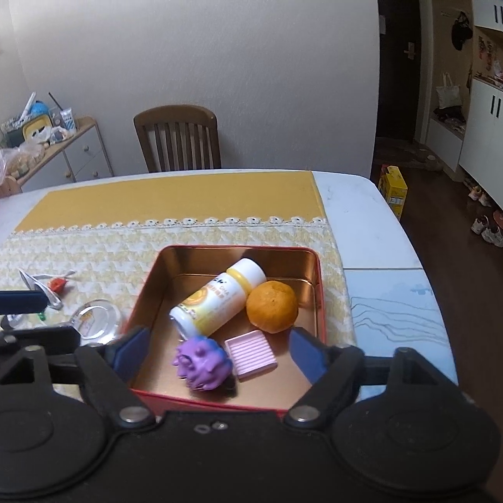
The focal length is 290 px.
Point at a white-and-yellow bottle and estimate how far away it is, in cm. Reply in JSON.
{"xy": [217, 302], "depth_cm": 28.6}
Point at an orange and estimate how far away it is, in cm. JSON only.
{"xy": [271, 308], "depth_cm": 26.9}
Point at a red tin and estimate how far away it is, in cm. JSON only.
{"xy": [320, 294], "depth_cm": 27.0}
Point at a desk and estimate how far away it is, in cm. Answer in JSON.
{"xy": [374, 217], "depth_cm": 43.2}
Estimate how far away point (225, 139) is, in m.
1.197
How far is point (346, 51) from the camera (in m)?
0.837
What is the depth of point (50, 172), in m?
0.895
